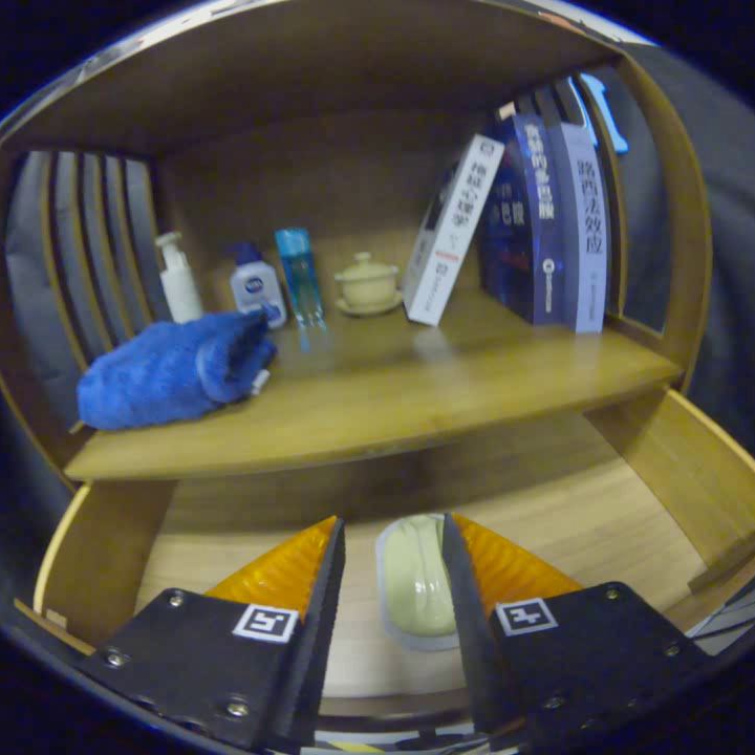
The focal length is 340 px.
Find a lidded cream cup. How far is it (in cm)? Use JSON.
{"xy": [368, 283], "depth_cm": 37.2}
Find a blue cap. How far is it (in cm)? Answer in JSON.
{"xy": [244, 254], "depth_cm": 36.9}
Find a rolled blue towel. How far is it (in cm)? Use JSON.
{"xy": [175, 367], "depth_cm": 21.3}
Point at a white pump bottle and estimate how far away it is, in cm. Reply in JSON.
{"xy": [178, 278], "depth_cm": 34.6}
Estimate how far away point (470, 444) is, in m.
0.332
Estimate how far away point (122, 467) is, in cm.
19.1
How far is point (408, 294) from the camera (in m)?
0.389
